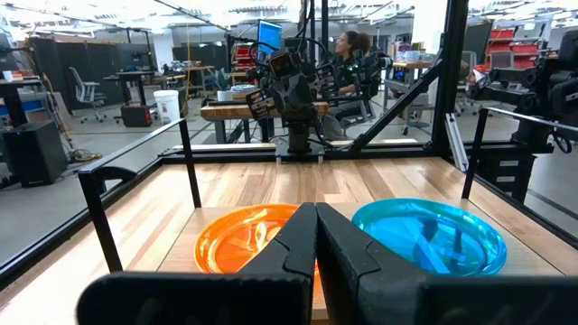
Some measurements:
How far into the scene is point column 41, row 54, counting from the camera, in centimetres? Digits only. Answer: 409.7
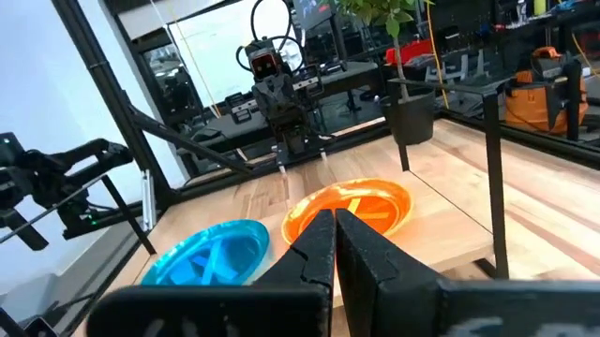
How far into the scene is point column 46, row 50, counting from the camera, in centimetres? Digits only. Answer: 186.0
